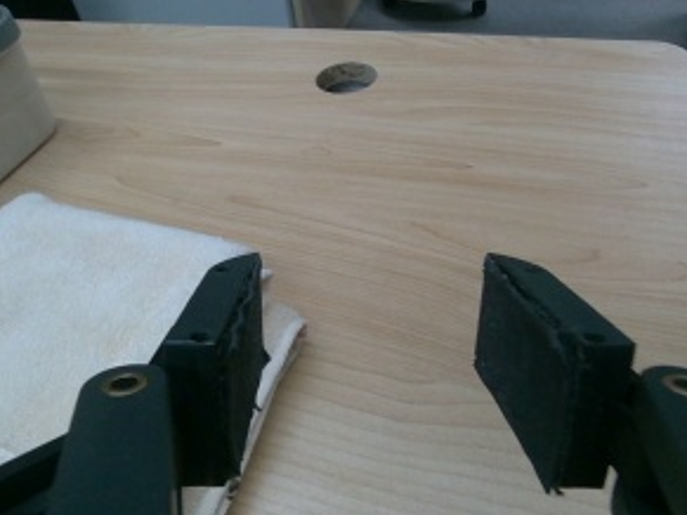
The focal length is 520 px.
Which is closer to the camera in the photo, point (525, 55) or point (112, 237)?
point (112, 237)

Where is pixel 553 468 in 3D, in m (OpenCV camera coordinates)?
(0.030, 0.031, 0.075)

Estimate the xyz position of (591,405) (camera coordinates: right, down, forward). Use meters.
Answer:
(0.033, 0.020, 0.070)

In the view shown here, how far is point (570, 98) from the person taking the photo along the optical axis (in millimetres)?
360

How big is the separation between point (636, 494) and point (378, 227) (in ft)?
0.75

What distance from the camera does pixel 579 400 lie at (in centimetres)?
7.0

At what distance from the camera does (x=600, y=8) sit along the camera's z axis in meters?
1.70

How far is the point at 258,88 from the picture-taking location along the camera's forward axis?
415mm

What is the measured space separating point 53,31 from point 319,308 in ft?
1.67

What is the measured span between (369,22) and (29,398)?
73.56 inches

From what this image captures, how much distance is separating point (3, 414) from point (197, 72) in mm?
345

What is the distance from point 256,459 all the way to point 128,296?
0.277 feet

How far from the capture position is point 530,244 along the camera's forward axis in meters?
0.27

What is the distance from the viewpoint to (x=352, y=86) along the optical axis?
401 millimetres

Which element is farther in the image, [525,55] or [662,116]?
[525,55]

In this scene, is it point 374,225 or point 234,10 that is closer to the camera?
point 374,225

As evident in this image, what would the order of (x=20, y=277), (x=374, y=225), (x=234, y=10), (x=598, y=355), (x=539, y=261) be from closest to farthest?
(x=598, y=355) → (x=20, y=277) → (x=539, y=261) → (x=374, y=225) → (x=234, y=10)

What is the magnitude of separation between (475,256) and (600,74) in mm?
207

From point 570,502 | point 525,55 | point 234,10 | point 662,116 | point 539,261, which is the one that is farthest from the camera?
point 234,10

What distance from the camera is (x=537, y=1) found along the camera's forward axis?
1793mm

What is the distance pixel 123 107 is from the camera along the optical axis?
0.42 meters

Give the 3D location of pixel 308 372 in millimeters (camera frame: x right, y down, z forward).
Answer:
(-16, 52, 232)

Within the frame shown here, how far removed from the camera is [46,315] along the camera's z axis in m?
0.20
